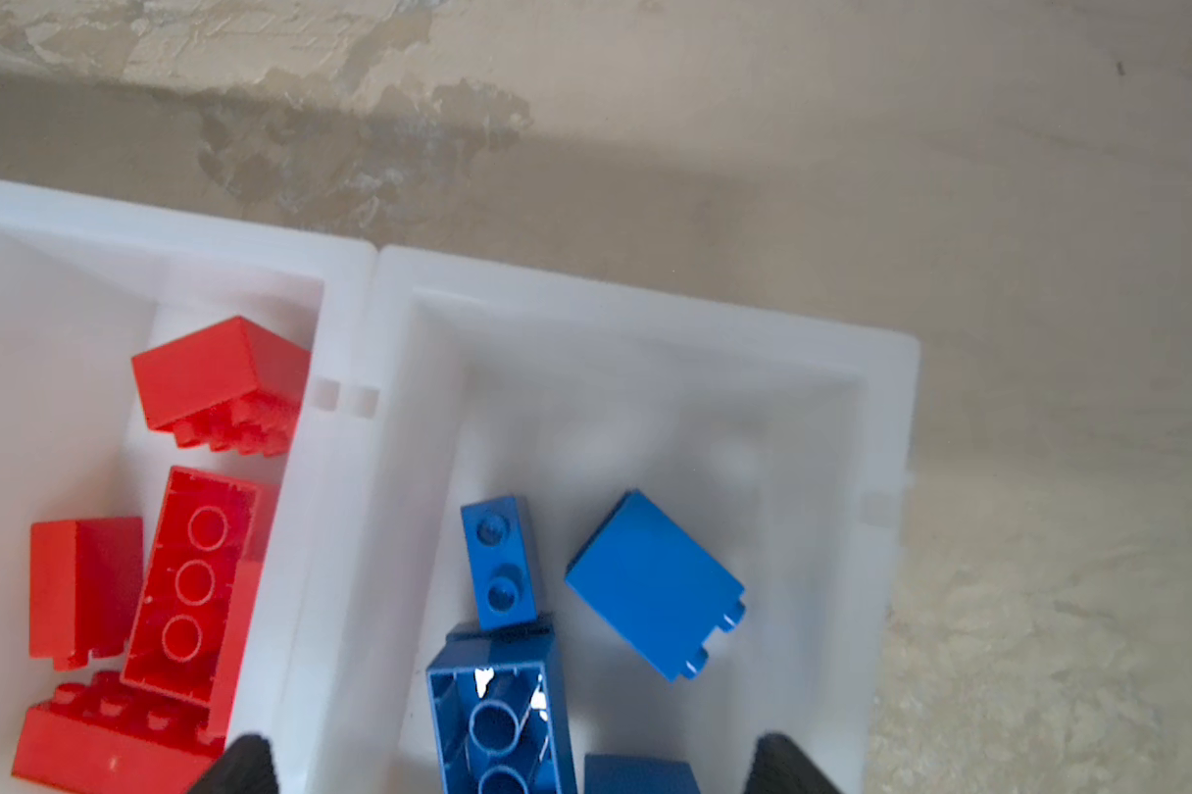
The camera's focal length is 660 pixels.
Camera-to-smaller slope-topped blue brick at pixel [643, 570] range? Give it in cm. No need to be exact.
Answer:
roughly 18 cm
For a 2.2 cm opening, is the smaller slope-topped blue brick at pixel [643, 570] narrow enough? Write 1 for yes and 0 for no.
Answer:
0
